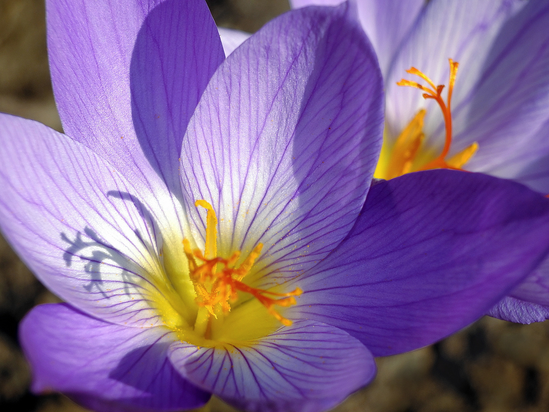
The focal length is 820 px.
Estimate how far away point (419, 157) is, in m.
0.131
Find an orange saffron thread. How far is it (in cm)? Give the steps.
Pixel: (227, 277)
Opposite edges: (183, 240), (290, 324)
Size in the image = sqrt((290 - 183)^2 + (324 - 240)^2) = 136 px
Real size: about 1.6 cm
Depth = focal length * real size / size in the image = 820 * 1.6 / 136 = 9.6 cm
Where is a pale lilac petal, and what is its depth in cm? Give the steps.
Pixel: (286, 139)
Opposite edges: (247, 278), (328, 8)
Size in the image = sqrt((328 - 247)^2 + (278 - 8)^2) = 282 px
Real size: about 3.3 cm
Depth = focal length * real size / size in the image = 820 * 3.3 / 282 = 9.6 cm
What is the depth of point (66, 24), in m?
0.094
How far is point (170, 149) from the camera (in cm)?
10.0
